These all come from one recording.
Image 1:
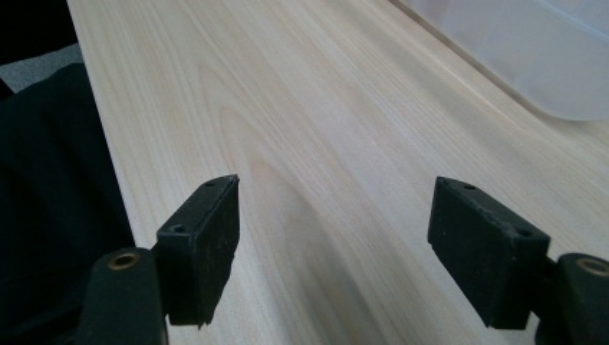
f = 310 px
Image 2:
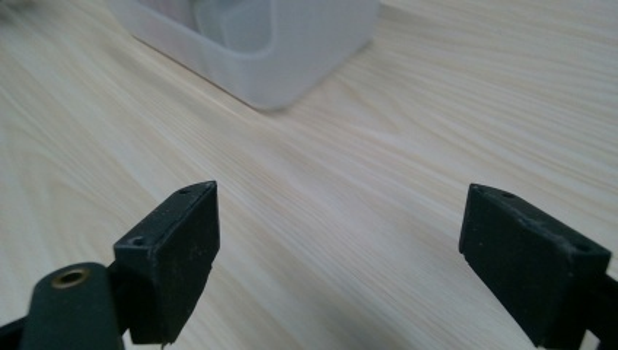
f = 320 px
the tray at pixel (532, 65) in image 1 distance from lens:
13.1cm
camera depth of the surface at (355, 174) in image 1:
14.9cm
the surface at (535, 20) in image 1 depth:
11.9cm
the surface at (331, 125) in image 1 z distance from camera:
16.3cm
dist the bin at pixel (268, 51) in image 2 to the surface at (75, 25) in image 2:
28.0cm
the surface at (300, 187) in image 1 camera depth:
15.0cm
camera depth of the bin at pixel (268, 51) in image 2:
17.5cm
